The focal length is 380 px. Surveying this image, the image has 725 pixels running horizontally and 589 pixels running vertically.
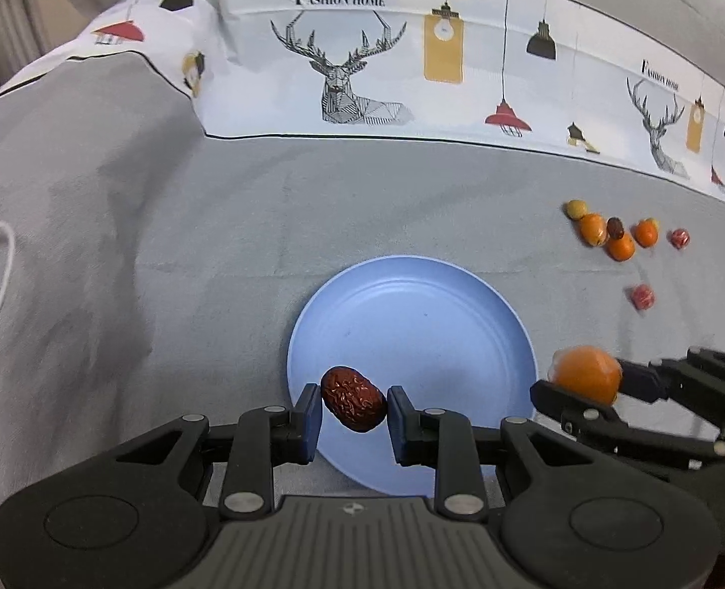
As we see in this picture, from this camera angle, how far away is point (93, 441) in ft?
0.626

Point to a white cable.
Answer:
(9,265)

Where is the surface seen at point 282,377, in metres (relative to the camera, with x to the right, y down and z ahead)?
(-0.062, 0.064, 0.281)

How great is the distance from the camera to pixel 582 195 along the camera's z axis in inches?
17.22

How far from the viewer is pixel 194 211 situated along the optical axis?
0.341 m

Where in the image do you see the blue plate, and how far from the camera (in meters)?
(418, 319), 0.316 meters

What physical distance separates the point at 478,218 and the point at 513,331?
146mm

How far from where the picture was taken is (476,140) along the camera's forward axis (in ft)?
1.526

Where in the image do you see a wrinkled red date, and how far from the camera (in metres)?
(353, 398), 0.139 metres

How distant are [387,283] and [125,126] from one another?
27.4 centimetres

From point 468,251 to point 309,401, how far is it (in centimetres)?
28.5

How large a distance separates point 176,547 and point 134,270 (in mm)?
294

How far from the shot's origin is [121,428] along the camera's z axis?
23.0 cm

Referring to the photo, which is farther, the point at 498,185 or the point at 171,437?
the point at 498,185

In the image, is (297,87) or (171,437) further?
(297,87)

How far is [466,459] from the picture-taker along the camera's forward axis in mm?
76

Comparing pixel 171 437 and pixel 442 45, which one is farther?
pixel 442 45

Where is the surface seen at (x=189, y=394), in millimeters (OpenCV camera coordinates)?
(-136, 78, 264)

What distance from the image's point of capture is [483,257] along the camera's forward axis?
36.4 centimetres

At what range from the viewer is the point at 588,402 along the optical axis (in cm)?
14.2
